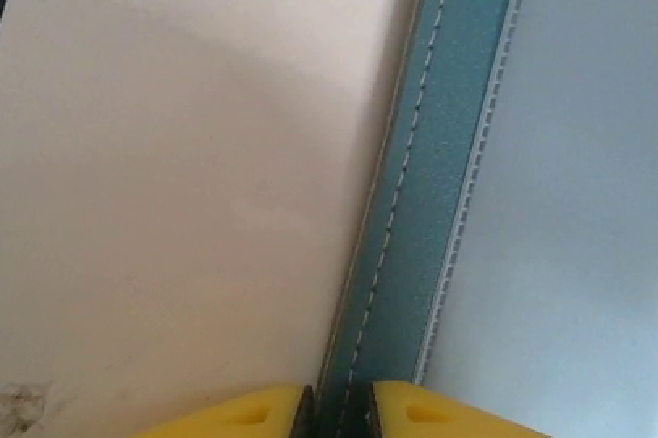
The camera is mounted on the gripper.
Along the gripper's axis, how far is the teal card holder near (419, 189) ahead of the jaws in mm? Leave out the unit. 15
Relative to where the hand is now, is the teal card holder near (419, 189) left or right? right
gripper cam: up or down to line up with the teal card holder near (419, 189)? up
